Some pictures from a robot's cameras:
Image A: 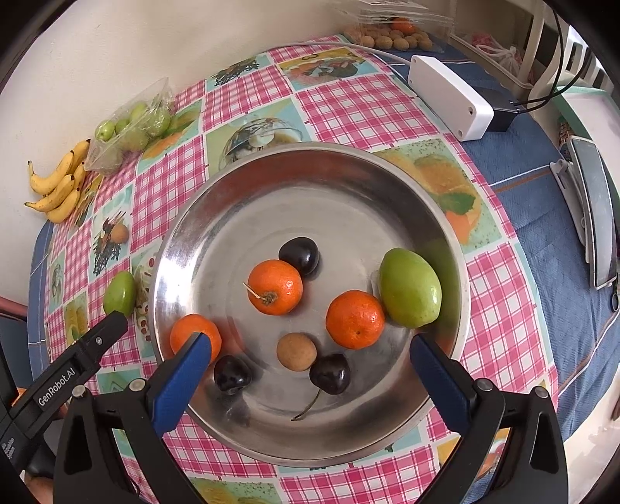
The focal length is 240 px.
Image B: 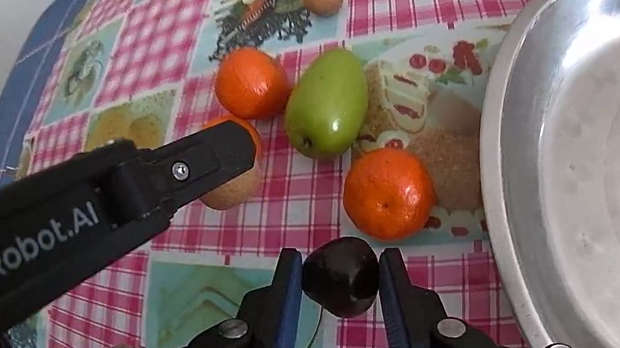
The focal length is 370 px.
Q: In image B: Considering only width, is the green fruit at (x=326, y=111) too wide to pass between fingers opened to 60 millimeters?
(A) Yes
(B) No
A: B
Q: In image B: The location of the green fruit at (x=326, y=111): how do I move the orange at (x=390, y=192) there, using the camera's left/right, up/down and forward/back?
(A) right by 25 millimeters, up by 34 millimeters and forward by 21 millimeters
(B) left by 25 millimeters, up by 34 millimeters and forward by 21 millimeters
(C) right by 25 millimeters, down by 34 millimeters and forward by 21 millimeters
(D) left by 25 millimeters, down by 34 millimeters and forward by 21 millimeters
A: B
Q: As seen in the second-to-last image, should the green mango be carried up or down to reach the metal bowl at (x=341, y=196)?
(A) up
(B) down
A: A
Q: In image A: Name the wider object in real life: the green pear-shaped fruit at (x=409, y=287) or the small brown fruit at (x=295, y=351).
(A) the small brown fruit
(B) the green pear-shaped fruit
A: B
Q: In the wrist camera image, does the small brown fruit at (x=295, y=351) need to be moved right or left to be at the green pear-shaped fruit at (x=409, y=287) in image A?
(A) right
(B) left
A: A
